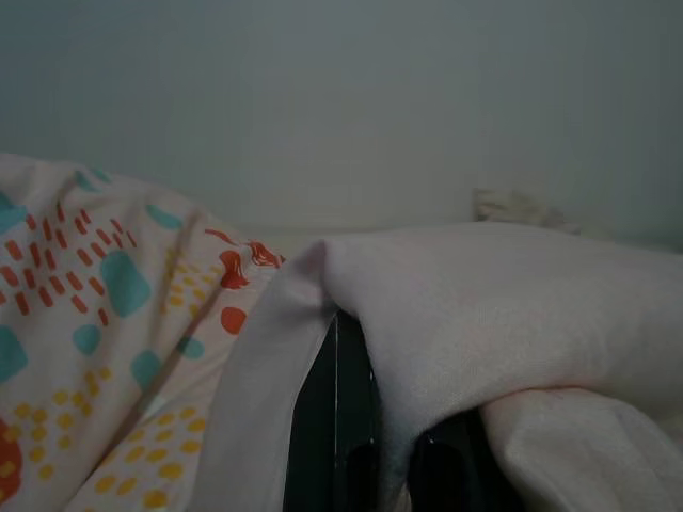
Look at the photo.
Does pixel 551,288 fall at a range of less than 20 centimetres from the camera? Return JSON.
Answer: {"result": true}
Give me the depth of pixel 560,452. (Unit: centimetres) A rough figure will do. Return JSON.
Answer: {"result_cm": 6}
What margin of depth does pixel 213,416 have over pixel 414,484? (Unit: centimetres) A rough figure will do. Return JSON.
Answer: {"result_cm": 5}
